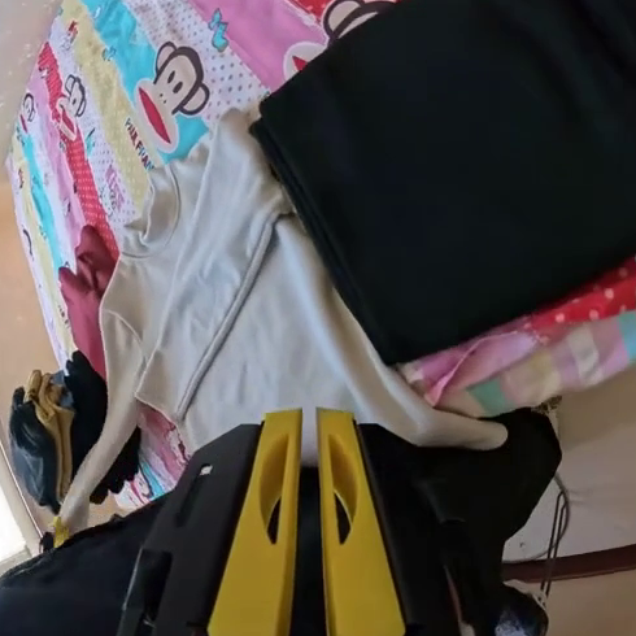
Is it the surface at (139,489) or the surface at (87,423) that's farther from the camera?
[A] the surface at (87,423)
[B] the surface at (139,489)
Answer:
B
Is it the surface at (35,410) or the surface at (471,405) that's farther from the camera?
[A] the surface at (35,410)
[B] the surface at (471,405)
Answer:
A
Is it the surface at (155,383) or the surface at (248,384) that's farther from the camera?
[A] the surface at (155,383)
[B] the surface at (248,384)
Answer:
A
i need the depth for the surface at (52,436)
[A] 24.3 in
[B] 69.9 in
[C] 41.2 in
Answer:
A
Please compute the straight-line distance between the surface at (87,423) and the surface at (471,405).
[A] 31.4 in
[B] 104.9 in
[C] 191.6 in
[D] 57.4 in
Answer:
A
